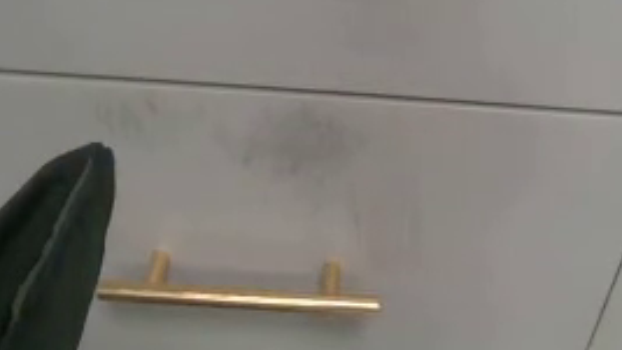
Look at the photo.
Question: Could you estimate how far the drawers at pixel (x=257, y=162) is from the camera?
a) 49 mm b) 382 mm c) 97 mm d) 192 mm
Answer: b

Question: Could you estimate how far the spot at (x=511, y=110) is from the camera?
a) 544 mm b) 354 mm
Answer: b

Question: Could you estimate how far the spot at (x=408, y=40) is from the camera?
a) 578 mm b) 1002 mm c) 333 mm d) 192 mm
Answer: c

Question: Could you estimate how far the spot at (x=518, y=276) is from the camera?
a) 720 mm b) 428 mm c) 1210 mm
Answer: b

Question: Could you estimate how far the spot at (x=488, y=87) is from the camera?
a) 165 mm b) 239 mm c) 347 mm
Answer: c

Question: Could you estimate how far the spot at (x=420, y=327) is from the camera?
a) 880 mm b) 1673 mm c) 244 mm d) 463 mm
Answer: d

